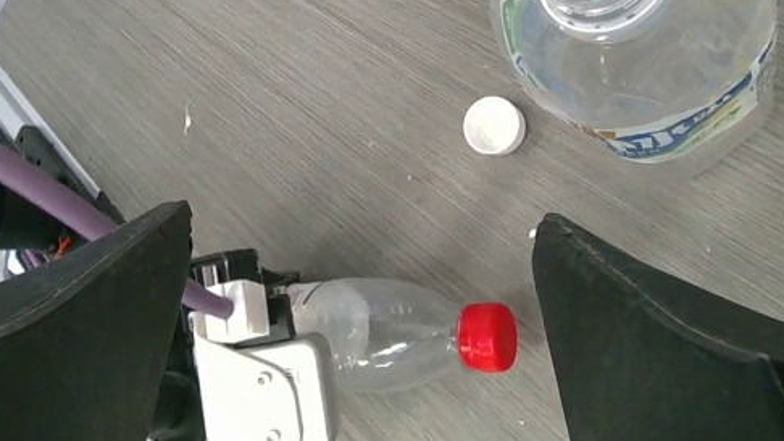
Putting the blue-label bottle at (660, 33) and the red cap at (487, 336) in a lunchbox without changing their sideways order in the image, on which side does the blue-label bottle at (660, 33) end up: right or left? Right
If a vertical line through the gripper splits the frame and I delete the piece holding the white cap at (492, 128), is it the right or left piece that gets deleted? Right
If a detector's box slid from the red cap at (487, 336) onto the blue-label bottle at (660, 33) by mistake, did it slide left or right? Right
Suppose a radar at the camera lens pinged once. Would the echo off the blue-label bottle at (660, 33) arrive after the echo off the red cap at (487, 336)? No
